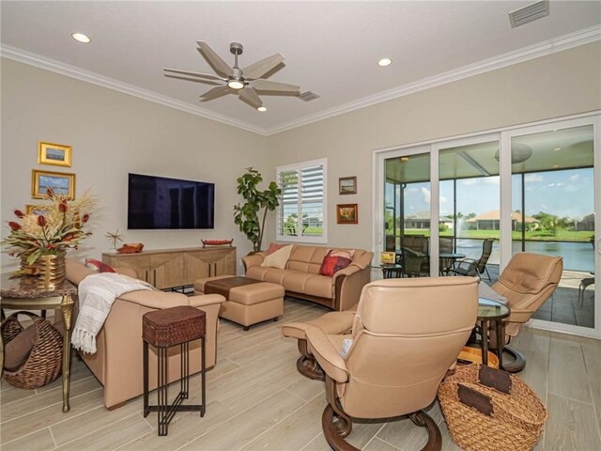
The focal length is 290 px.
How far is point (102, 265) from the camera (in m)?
3.096
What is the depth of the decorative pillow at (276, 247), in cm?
559.0
